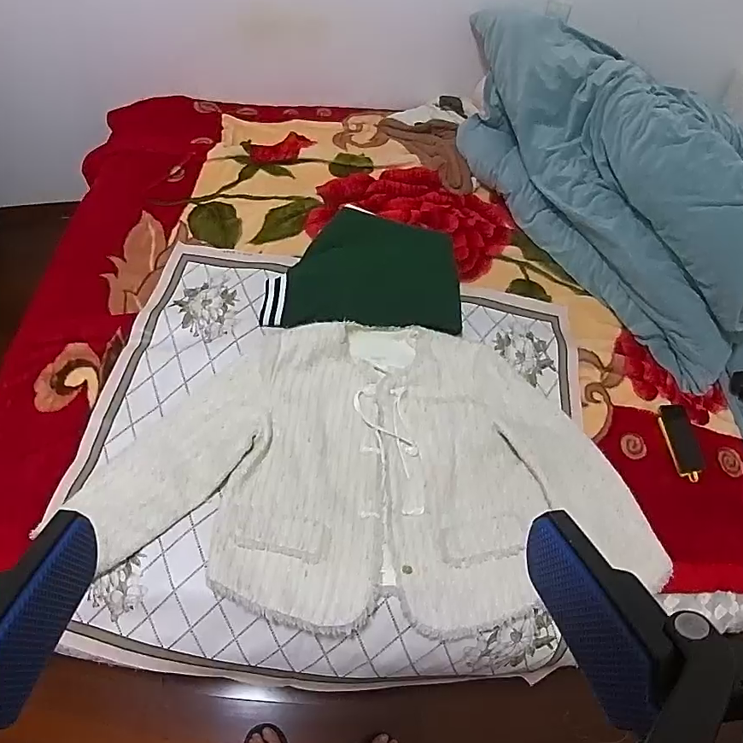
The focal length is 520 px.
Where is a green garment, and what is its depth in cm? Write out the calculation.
Pixel: (369, 269)
Edges: (293, 266), (457, 274)
Apparent span = √((457 - 293)² + (274 - 266)²) = 164 px
Actual span ≈ 30.7 cm
Depth = focal length · actual span / apparent span = 520 · 30.7 / 164 = 97.3 cm
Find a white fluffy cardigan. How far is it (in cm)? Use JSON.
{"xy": [354, 476], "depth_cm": 75.0}
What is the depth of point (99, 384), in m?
0.85
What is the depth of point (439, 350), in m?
0.88
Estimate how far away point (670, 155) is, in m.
0.79
